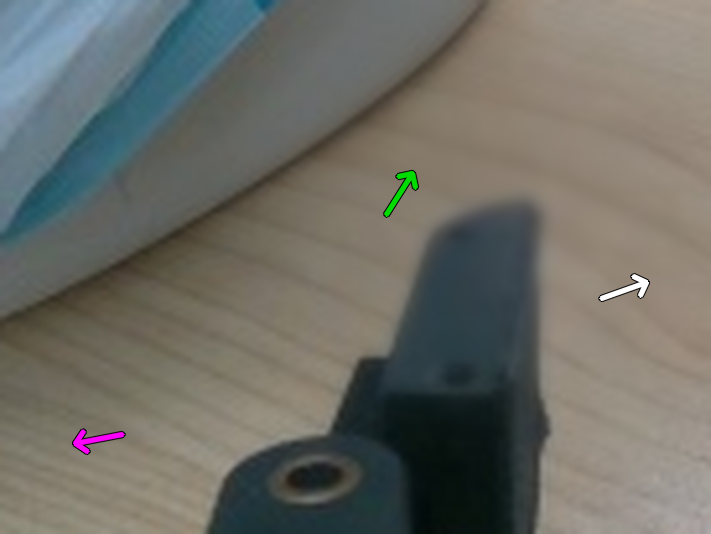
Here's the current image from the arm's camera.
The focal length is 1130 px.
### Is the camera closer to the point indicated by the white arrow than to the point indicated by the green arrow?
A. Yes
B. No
A

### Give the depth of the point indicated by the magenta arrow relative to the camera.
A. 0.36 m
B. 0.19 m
B

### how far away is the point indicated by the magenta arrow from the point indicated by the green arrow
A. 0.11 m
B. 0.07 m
B

